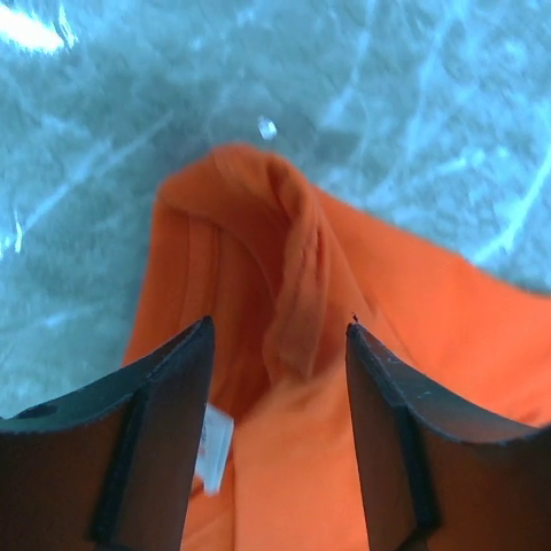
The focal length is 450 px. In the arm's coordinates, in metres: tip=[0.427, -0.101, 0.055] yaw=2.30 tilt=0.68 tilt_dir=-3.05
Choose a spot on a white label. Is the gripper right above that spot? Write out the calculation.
White label: at (218, 427)
Where the gripper would land: (247, 298)
Gap right in the image ≈ -0.017 m
Gap up in the image ≈ -0.049 m
Image right, in the arm's axes = (cos(yaw), sin(yaw)) = (cos(2.30), sin(2.30)) = (-0.666, 0.746)
Image up, in the arm's axes = (-sin(yaw), cos(yaw)) = (-0.746, -0.666)
Move = gap right × image right + gap up × image up = -0.017 × (-0.666, 0.746) + (-0.049) × (-0.746, -0.666) = (0.048, 0.020) m
Target = tip + move = (0.427, -0.101) + (0.048, 0.020) = (0.475, -0.081) m
Length of the move = √(0.048² + 0.020²) = 0.052 m
Lined up (within 0.02 m)? 0.052 ≥ 0.02, so no
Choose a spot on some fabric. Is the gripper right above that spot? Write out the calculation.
Fabric: at (256, 251)
Where the gripper would land: (247, 298)
Gap right in the image ≈ 0.003 m
Gap up in the image ≈ 0.019 m
Image right, in the arm's axes = (cos(yaw), sin(yaw)) = (cos(2.30), sin(2.30)) = (-0.666, 0.746)
Image up, in the arm's axes = (-sin(yaw), cos(yaw)) = (-0.746, -0.666)
Move = gap right × image right + gap up × image up = 0.003 × (-0.666, 0.746) + 0.019 × (-0.746, -0.666) = (-0.016, -0.010) m
Target = tip + move = (0.427, -0.101) + (-0.016, -0.010) = (0.411, -0.111) m
Length of the move = √((-0.016)² + (-0.010)²) = 0.019 m
Lined up (within 0.02 m)? 0.019 < 0.02, so yes
